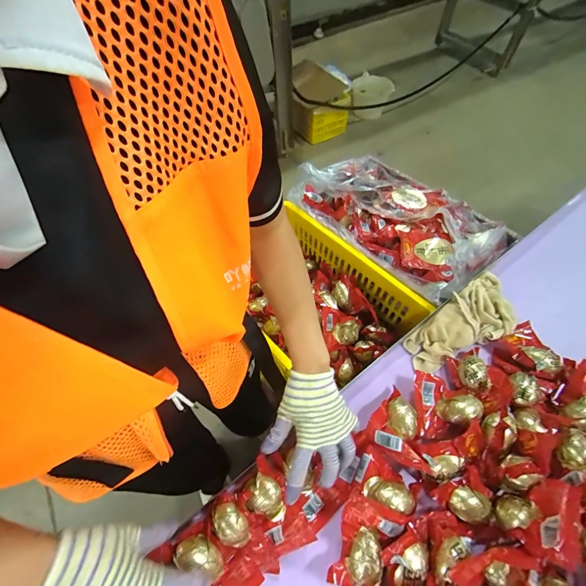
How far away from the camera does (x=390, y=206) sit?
0.722m

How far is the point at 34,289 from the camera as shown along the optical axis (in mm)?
163

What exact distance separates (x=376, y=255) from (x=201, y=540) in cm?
58.5

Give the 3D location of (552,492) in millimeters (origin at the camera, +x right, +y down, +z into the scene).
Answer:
(311, 239, 358)

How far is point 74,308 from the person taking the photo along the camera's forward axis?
0.176 metres

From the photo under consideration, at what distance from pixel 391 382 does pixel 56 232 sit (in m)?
0.488

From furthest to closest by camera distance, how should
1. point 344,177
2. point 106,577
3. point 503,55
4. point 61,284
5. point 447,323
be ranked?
point 503,55 → point 344,177 → point 447,323 → point 106,577 → point 61,284

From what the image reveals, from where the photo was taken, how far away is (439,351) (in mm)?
520

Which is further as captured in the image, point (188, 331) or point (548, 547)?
point (548, 547)

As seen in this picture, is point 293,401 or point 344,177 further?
point 344,177

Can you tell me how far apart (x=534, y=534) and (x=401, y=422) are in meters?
0.173

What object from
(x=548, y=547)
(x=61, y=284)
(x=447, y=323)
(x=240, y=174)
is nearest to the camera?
(x=61, y=284)

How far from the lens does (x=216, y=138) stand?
0.649 feet

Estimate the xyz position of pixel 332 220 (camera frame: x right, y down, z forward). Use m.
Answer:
(0.093, -0.170, 0.708)

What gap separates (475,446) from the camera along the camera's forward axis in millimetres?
431

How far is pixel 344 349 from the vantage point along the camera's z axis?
640mm

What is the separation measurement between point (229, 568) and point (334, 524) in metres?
0.142

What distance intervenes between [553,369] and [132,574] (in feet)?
2.047

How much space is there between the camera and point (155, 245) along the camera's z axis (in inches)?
7.65

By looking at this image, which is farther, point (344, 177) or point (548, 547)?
point (344, 177)

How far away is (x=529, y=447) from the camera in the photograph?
1.346 feet

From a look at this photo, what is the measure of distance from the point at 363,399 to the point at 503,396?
21.0cm

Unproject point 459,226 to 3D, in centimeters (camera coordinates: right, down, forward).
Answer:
(37.4, -14.9, 67.5)
